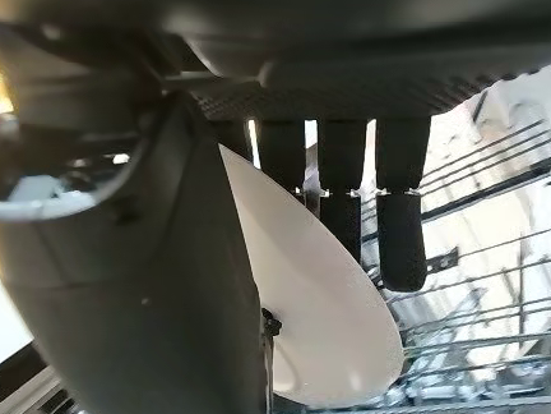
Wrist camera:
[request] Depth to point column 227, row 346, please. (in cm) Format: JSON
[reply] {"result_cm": 7}
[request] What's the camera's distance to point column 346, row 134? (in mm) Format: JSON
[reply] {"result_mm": 134}
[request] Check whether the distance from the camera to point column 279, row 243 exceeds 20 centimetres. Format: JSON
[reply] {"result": false}
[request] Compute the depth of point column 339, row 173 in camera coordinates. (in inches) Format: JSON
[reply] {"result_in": 6}
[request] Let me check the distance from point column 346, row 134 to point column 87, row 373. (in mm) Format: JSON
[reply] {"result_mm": 103}
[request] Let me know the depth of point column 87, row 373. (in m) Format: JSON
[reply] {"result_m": 0.06}
